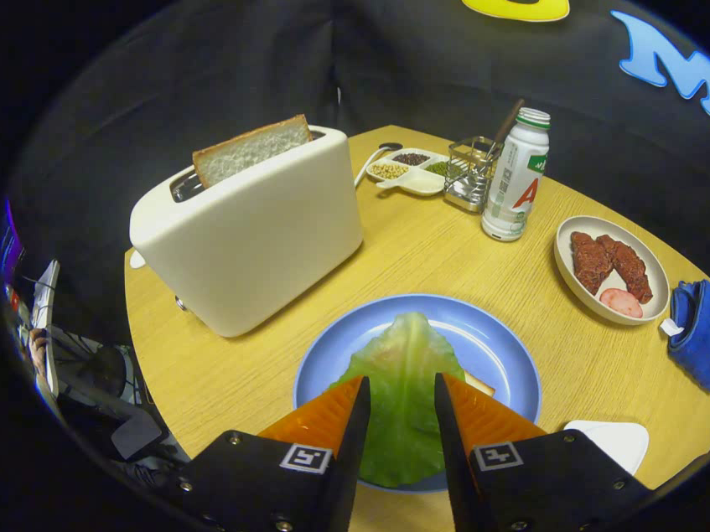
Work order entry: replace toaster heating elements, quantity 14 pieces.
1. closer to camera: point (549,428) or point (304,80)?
Looks like point (549,428).
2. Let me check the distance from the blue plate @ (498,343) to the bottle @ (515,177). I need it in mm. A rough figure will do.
Around 212 millimetres.
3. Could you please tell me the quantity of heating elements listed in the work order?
The work order lists 14 pieces.
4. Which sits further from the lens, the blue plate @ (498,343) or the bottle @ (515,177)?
I'd go with the bottle.
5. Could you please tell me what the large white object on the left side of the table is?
A white toaster
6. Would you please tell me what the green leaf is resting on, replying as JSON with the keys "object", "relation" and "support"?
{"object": "green leaf", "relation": "on", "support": "blue plate"}
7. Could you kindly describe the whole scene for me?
A wooden table is set with food and kitchen items, including a toaster holding a slice of bread, a blue plate with a lettuce leaf, and a bowl of brown, meat-like pieces. A bottle, a metal wire basket and a divided tray of small ingredients stand toward the back. Two orange and black gripper fingers reach in from the bottom, and a dark cloth hangs behind the table.
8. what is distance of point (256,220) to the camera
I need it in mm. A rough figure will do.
The depth is 207 millimetres.
